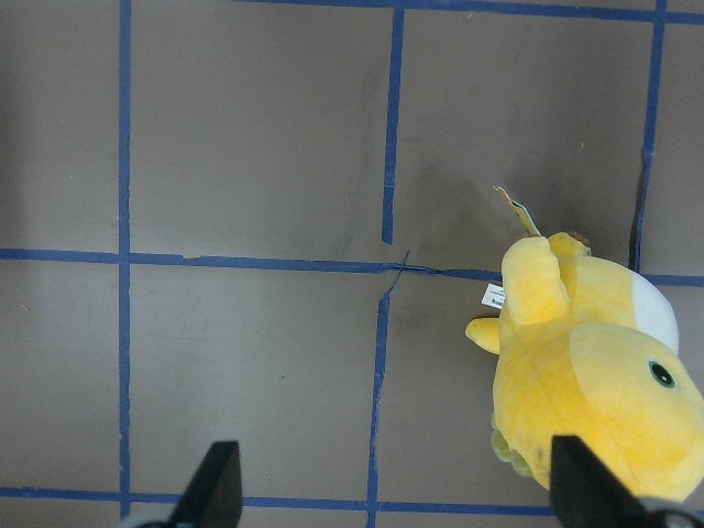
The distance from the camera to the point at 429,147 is 46cm.
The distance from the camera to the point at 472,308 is 48cm.
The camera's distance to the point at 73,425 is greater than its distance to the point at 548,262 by 14cm.
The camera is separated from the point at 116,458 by 49cm.
